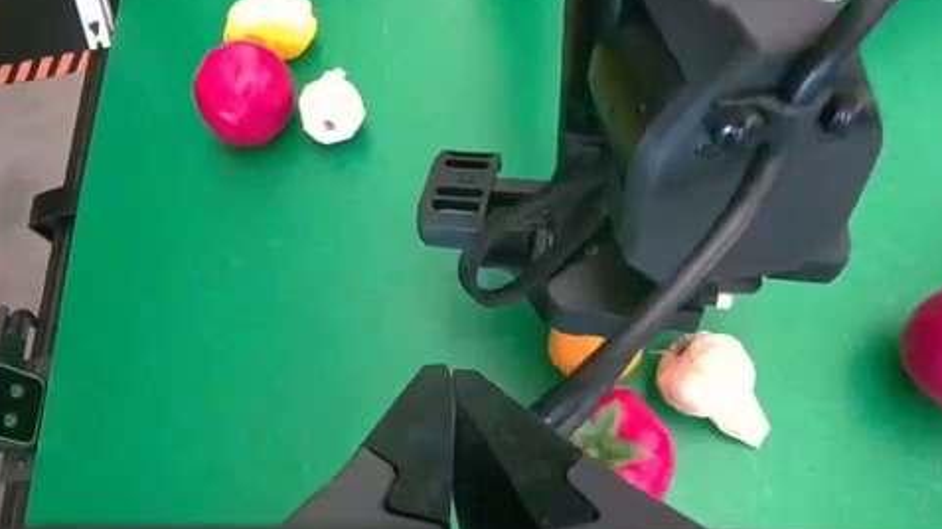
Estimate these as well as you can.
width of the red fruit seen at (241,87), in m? about 0.064 meters
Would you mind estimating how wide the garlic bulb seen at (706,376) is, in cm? about 4.9 centimeters
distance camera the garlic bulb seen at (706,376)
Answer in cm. about 30.7 centimeters
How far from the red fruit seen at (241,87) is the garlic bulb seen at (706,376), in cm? about 32.0 centimeters
